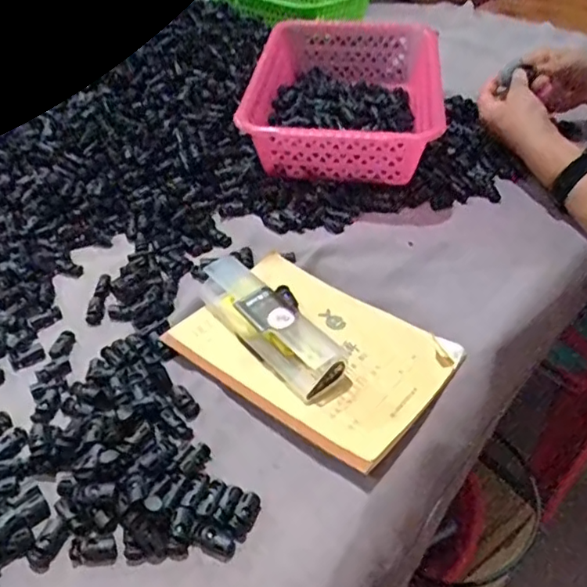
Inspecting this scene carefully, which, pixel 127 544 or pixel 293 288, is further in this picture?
pixel 293 288

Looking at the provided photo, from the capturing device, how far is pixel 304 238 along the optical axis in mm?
582

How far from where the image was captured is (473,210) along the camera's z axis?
62.1cm

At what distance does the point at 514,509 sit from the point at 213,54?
652 mm

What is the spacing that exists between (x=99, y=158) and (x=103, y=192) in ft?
0.155

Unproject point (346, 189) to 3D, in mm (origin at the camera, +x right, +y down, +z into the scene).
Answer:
(57, -111, 625)

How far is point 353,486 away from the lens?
39.8 centimetres

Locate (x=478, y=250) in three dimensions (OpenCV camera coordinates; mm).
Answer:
(179, -42, 562)

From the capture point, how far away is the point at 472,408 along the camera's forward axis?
0.462 metres

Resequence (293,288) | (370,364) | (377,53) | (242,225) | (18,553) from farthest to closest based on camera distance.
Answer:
1. (377,53)
2. (242,225)
3. (293,288)
4. (370,364)
5. (18,553)

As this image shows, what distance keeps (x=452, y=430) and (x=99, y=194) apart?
0.436 m

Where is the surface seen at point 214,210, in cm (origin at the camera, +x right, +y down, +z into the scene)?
(-8.4, -8.9, 61.9)

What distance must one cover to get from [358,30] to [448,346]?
0.498 meters

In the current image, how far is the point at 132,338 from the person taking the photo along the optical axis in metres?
0.495

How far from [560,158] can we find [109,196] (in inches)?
18.96

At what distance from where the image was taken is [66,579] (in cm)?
35.1

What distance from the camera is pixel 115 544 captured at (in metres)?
0.363

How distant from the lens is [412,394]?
443 millimetres

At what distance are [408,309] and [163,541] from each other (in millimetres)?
275

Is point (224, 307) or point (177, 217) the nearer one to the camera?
point (224, 307)

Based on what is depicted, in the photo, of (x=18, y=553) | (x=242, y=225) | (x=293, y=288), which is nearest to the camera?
(x=18, y=553)

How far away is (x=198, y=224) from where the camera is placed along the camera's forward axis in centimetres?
61.4

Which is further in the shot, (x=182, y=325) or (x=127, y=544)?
(x=182, y=325)
